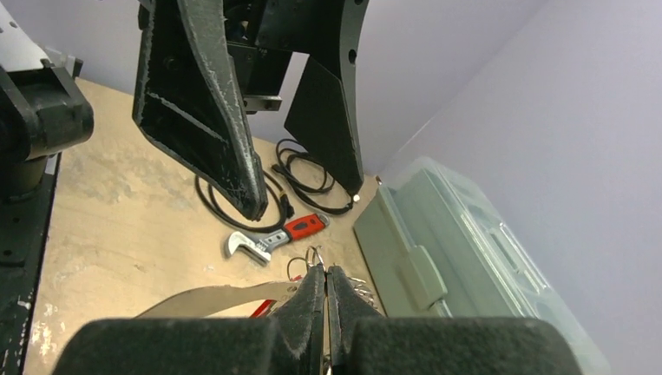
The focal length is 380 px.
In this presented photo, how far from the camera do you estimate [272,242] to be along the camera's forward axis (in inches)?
23.32

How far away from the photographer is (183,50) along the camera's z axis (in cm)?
17.4

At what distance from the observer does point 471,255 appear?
1.862 feet

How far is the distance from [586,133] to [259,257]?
0.635 m

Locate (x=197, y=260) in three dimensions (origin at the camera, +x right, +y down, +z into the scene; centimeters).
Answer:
(-17.7, 9.7, 49.7)

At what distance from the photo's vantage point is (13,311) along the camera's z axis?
1.094ft

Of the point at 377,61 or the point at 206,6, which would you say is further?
the point at 377,61

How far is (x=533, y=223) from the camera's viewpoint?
73.6 centimetres

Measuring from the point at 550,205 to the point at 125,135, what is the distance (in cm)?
76.1

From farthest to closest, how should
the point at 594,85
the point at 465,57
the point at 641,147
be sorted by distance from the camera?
the point at 465,57
the point at 594,85
the point at 641,147

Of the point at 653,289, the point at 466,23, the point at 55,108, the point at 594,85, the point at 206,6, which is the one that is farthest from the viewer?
the point at 466,23

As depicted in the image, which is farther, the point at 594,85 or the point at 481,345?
the point at 594,85

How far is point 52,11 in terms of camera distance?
0.550 meters

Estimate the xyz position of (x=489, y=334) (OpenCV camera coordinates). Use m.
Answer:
(0.014, 0.013, 0.032)

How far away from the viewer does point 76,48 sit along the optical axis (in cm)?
59.5

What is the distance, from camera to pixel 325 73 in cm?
22.0

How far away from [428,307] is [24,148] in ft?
1.745

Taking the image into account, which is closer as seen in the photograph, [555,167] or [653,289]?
[653,289]

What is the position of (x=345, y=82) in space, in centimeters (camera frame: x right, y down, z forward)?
(0.8, -6.0, 21.5)

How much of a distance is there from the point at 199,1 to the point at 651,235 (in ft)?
2.417

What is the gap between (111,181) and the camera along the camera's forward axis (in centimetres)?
50.1

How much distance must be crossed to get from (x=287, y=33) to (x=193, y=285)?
0.360 metres

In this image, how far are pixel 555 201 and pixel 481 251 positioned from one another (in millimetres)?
264
